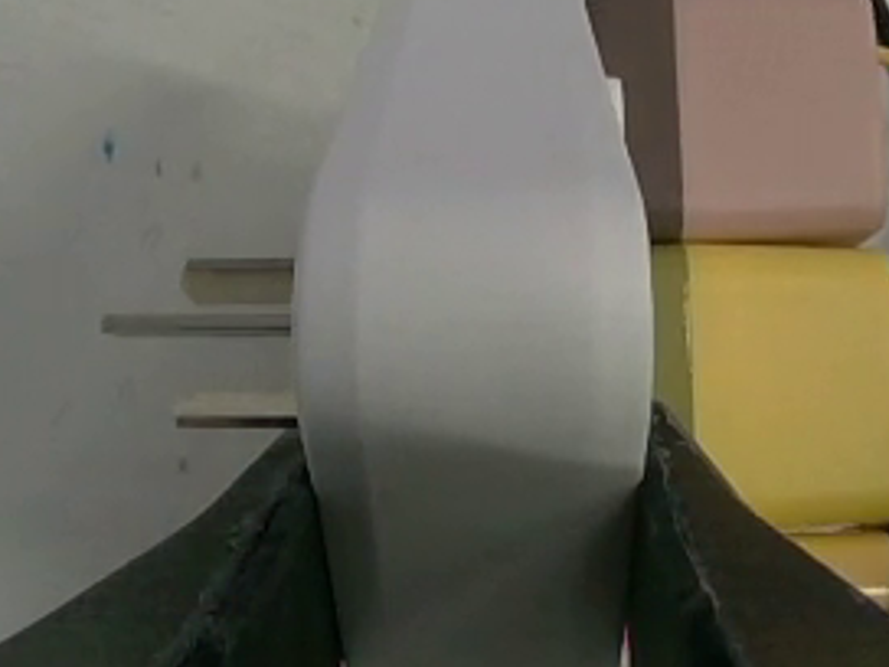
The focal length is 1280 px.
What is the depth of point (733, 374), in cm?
18.1
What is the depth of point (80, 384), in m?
0.237
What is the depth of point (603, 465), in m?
0.115
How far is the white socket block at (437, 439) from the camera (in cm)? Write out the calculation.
Physical span: about 3.0 cm
Edges: (302, 439), (645, 439)
Apparent span = 645 - 302 = 343 px
Depth = focal length * physical span / apparent span = 1280 * 3.0 / 343 = 11.2 cm
